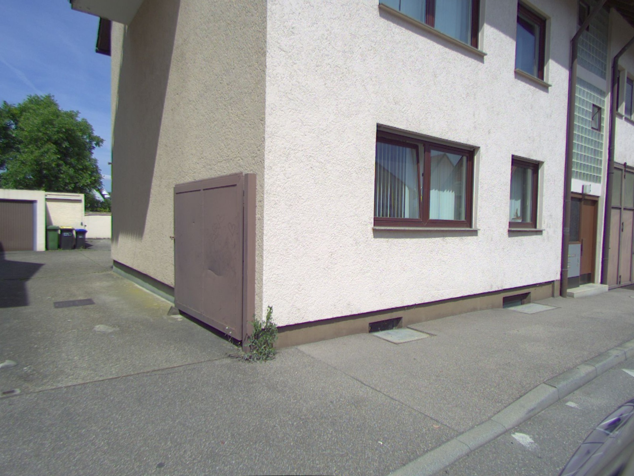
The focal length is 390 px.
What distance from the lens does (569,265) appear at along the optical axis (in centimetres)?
917

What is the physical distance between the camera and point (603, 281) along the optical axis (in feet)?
33.8

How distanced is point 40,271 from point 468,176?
11.2m

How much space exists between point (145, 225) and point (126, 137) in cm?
264

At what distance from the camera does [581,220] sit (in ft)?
31.2

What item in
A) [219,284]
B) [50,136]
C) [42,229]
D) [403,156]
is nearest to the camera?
[219,284]

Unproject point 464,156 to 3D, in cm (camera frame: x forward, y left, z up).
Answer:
(709, -257, 139)

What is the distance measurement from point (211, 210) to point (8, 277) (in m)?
8.08

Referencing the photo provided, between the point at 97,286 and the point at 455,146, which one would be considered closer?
the point at 455,146

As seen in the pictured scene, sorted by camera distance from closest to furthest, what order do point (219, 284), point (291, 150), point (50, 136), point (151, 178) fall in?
point (291, 150), point (219, 284), point (151, 178), point (50, 136)

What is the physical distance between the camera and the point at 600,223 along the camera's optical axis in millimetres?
10213

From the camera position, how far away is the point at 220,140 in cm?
504

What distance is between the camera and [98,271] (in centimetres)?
1058

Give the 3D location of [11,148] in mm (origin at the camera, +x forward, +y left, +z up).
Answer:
(31581, 25877, 7250)

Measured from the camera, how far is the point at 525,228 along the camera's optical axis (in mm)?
7559

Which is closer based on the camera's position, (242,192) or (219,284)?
(242,192)

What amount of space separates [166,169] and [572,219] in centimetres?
846

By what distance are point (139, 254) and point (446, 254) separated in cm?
625

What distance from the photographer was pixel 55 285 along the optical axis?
28.1 ft

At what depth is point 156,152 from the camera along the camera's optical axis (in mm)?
7253

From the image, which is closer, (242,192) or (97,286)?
(242,192)

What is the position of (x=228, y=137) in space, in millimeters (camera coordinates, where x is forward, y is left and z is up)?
(4852, 1117, 1209)

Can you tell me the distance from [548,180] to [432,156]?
3.17m
